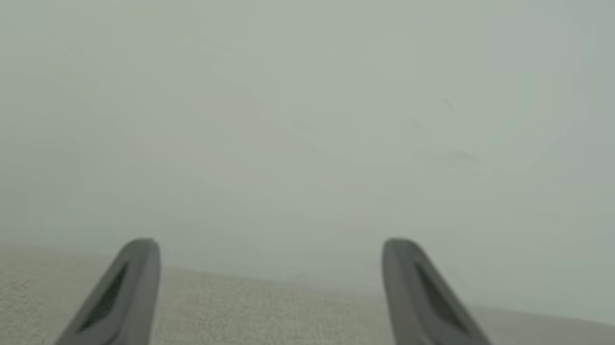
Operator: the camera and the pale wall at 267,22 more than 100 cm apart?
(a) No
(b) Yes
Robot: (a) No
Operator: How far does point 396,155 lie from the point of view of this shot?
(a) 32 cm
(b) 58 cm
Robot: (b) 58 cm
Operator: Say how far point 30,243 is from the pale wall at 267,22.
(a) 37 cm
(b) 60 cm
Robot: (a) 37 cm
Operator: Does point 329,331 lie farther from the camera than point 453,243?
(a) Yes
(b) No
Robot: (b) No
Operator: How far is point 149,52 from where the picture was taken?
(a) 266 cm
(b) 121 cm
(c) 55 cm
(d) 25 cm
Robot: (c) 55 cm
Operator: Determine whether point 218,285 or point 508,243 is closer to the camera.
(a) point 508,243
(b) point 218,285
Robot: (b) point 218,285
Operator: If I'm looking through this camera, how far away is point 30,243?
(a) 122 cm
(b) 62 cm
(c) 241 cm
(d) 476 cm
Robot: (b) 62 cm
